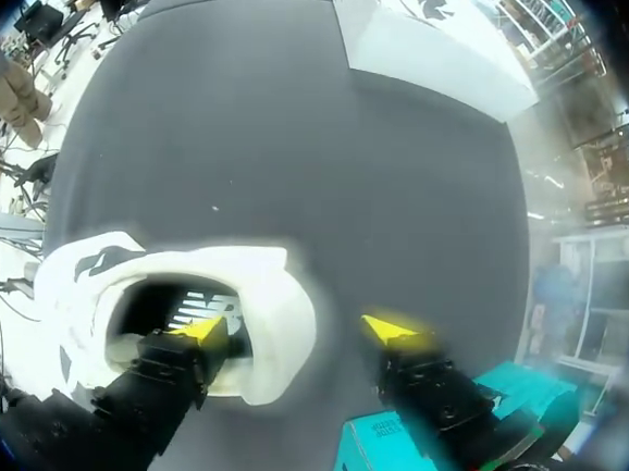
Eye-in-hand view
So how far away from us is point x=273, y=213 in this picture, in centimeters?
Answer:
18.8 cm
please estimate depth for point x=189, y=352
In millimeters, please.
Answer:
63 mm
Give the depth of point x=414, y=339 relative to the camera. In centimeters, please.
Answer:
8.0 cm
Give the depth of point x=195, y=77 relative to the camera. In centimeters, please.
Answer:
18.6 cm
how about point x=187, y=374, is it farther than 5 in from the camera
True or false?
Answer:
False
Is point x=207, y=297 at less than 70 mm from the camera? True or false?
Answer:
False
